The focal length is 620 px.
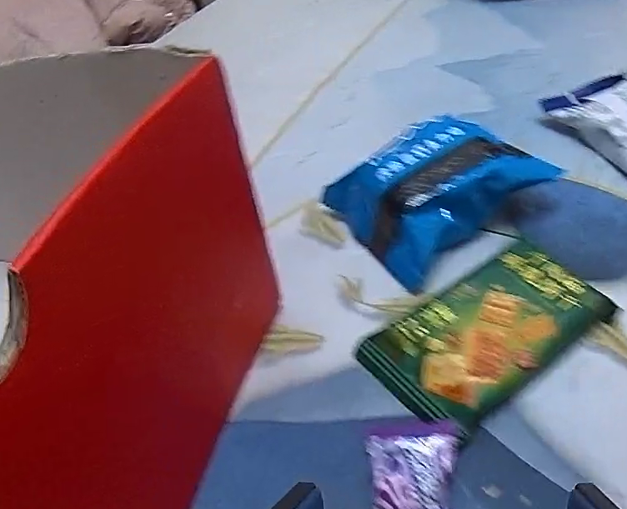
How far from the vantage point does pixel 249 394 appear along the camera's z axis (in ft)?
0.72

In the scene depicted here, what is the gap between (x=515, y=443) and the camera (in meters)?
0.19

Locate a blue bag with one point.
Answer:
(436, 192)

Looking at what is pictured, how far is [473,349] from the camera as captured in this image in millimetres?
203

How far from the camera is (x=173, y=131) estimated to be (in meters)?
0.17

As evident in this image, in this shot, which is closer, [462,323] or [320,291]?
[462,323]

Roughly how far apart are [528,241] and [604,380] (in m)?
0.07

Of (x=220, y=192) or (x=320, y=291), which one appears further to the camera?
(x=320, y=291)

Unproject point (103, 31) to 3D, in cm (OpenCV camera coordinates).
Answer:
(-34.1, -35.4, 90.5)

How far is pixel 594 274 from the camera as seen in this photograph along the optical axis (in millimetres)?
234

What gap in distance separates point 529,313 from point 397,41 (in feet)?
0.89

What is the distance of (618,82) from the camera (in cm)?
31.5

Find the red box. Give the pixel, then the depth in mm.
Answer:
[117, 325], 152 mm

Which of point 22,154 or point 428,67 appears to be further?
point 428,67

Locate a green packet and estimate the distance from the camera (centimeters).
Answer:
(485,338), 20.5 centimeters

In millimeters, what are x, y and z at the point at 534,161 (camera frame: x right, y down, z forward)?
(93, -42, 255)

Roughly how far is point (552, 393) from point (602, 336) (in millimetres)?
33

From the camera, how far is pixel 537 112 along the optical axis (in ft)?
1.08

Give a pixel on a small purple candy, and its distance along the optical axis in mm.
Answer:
(411, 487), 170 mm

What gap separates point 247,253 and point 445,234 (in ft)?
0.27

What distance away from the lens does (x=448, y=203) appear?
245mm
